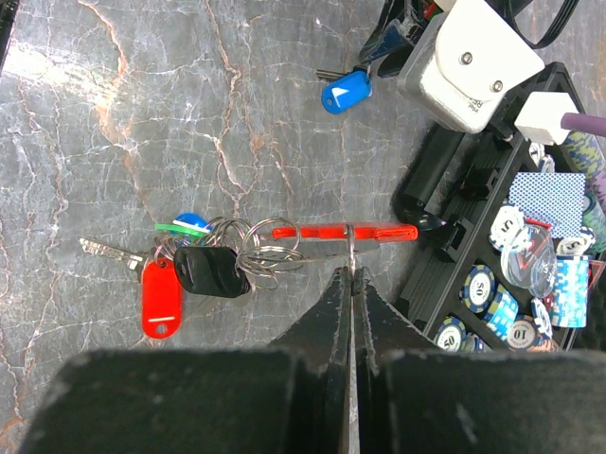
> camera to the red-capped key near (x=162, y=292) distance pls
It's roughly 9.4 inches from the lens.
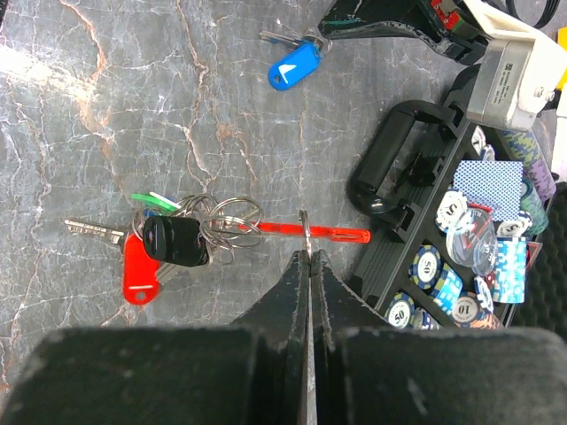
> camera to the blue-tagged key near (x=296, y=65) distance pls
It's roughly 12.1 inches from the lens.
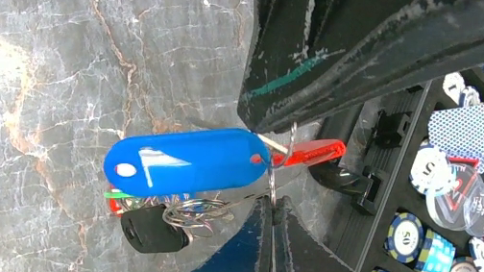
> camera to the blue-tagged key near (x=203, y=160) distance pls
It's roughly 4.9 inches from the lens.
